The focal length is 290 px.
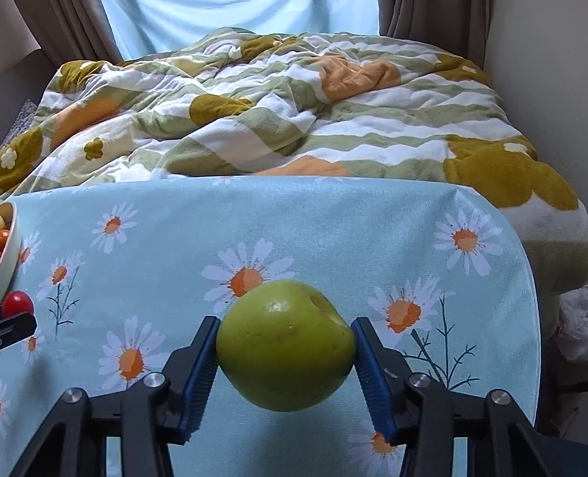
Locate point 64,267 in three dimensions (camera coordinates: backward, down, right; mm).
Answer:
(-210, 25, -217)

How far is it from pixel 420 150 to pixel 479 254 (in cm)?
30.2

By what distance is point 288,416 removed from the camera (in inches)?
5.26

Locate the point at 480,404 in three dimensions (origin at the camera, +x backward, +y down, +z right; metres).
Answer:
(-0.063, 0.049, 0.057)

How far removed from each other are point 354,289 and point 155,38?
163.1 centimetres

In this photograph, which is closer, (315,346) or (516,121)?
(315,346)

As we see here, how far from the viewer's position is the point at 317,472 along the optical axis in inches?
4.48

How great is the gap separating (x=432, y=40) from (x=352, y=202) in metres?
1.173

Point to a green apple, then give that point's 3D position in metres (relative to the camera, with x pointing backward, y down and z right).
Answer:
(285, 346), at (-0.089, 0.035, -0.003)

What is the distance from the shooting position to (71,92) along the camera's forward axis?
735 millimetres

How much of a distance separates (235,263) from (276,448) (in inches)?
4.72

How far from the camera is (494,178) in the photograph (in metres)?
0.321

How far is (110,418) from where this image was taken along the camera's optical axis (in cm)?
5.6

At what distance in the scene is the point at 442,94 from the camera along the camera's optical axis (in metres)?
0.573

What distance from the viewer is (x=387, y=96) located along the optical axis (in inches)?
23.76

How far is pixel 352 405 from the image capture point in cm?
13.3

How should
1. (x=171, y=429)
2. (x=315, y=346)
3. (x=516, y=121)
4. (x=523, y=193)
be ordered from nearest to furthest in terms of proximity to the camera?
(x=171, y=429)
(x=315, y=346)
(x=523, y=193)
(x=516, y=121)
